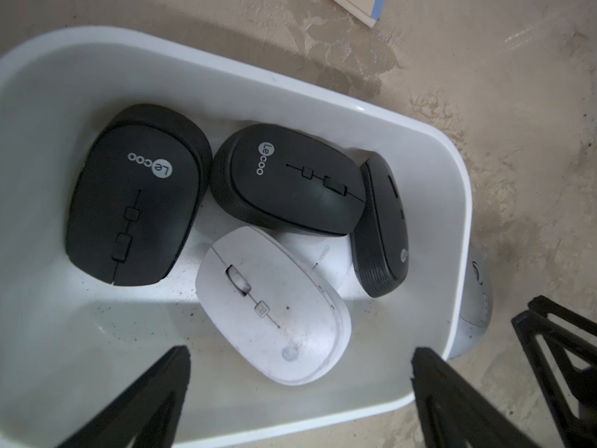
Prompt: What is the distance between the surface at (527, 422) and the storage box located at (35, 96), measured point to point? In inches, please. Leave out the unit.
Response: 21.4

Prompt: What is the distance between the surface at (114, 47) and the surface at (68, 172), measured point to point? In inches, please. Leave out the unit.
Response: 2.7

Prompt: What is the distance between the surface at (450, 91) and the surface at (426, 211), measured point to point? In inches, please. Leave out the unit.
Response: 4.9

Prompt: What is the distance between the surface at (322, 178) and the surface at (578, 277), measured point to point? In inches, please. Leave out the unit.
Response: 16.9

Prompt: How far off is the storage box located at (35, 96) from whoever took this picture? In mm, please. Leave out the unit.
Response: 93

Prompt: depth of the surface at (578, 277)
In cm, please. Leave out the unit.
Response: 33.8

